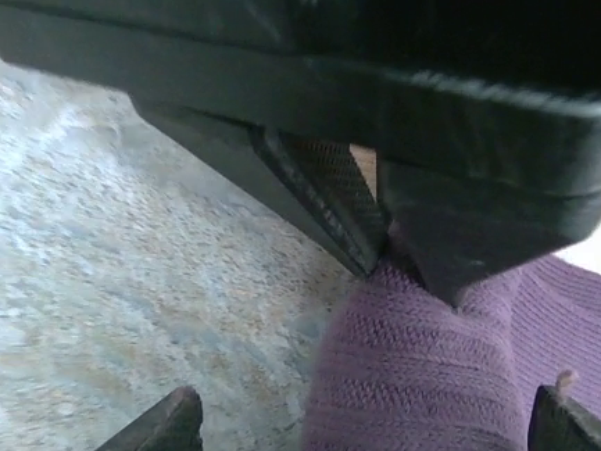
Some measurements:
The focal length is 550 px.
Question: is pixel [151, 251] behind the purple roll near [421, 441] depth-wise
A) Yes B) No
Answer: A

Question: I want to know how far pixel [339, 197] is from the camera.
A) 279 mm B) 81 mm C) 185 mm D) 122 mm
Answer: B

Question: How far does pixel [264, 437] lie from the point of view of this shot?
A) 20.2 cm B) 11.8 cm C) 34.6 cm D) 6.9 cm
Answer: B

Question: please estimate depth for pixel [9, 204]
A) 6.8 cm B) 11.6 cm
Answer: B

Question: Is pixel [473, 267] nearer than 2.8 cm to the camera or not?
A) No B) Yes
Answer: A

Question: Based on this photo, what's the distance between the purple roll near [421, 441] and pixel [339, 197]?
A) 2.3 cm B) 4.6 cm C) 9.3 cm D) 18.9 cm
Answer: B

